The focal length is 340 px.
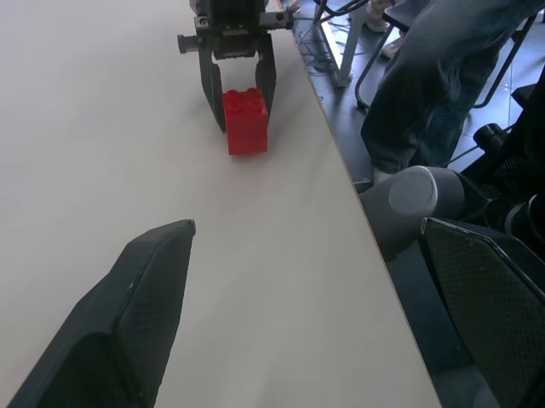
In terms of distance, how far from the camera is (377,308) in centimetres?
18.8

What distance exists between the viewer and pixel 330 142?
0.854 feet

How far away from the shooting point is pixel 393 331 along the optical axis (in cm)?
18.1

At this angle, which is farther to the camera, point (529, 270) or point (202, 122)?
point (202, 122)

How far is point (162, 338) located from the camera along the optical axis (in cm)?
7.5

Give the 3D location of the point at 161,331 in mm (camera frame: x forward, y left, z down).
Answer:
(74, 25, 28)

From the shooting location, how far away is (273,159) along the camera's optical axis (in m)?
0.25

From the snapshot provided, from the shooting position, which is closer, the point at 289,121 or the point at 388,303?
the point at 388,303

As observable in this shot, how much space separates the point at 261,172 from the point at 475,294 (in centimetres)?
18.1

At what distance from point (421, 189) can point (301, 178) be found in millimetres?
276

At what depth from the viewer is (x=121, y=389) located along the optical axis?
0.06m

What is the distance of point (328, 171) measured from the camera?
9.64 inches

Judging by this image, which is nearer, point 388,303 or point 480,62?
point 388,303

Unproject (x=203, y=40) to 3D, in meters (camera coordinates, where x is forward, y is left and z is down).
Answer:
(0.247, 0.051, -0.122)

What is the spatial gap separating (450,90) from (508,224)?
0.63 metres

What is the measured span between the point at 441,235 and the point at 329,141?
0.18 metres

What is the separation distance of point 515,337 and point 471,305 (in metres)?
0.01

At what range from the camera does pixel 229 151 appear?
0.25m

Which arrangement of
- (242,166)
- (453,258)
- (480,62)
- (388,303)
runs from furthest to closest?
(480,62) > (242,166) > (388,303) > (453,258)

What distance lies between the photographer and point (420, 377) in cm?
16.8

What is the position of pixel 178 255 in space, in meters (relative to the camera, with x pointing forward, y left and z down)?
(0.086, 0.024, 0.013)

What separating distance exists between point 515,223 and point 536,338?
0.38 meters

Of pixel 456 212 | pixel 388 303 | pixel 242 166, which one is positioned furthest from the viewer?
pixel 456 212
